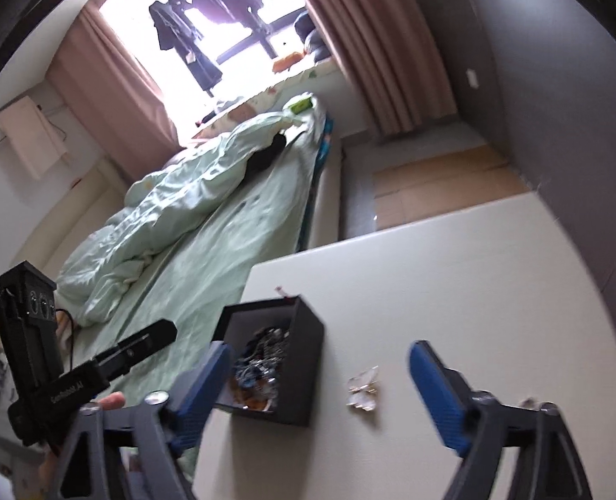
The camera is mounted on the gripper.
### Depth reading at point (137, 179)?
190.4 centimeters

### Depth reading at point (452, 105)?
124.3 centimeters

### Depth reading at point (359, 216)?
112.7 centimeters

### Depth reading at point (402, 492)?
11.9 centimeters

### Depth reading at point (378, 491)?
12.7 centimeters

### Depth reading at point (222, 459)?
20.0 centimeters

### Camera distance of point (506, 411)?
5.2 centimeters

